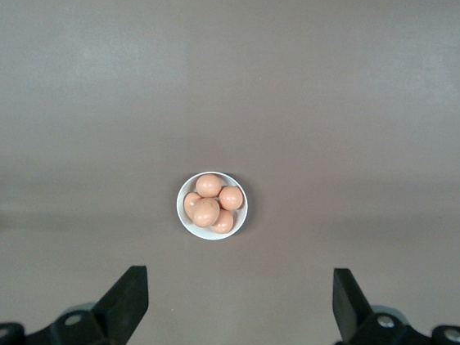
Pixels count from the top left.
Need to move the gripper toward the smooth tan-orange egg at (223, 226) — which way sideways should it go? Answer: left
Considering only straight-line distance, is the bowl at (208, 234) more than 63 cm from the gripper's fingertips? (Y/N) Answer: N.
